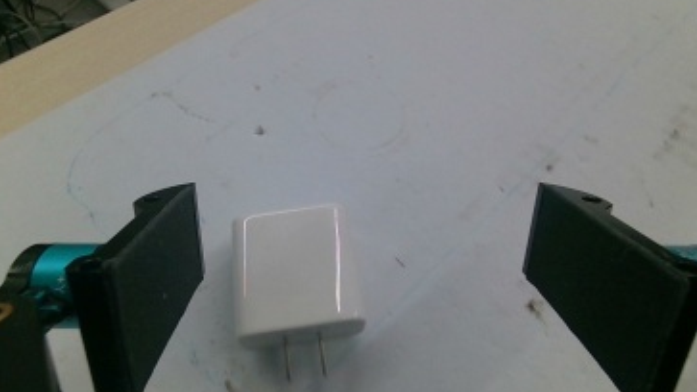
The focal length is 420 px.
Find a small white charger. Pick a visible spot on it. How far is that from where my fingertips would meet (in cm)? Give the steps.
Where the fingertips would meet: pixel (362, 229), depth ~ 11.4 cm
Small white charger: pixel (298, 269), depth ~ 15.2 cm
Forward = object depth - fingertip depth = 15.2 - 11.4 = 3.8 cm
Right of the fingertips ~ -2.0 cm
Down from the fingertips ~ 1.7 cm
Total distance = sqrt(forward**2 + right**2 + down**2) = sqrt(3.8**2 + (-2.0)**2 + 1.7**2) = 4.6 cm
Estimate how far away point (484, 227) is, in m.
0.191
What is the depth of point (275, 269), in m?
0.152
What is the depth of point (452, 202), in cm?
19.8
